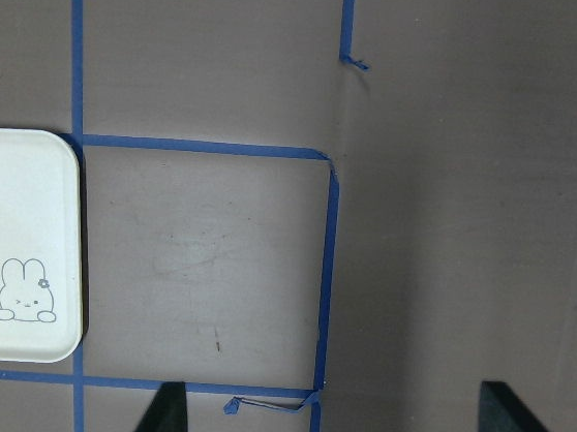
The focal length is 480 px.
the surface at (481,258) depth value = 45.4 cm.
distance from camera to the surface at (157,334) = 47.4 cm.
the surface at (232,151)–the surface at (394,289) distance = 20.3 cm.
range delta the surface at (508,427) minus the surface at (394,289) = -33.7 cm.
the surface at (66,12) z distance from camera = 43.0 cm.
